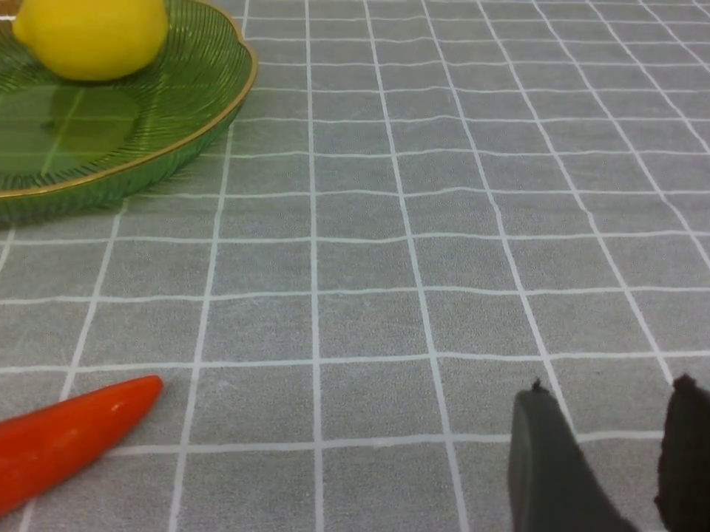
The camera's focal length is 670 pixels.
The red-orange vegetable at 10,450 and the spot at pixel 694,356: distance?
26.0 cm.
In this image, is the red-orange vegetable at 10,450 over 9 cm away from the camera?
Yes.
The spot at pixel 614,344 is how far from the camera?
28.4 cm.
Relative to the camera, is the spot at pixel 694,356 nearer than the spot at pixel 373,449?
No.
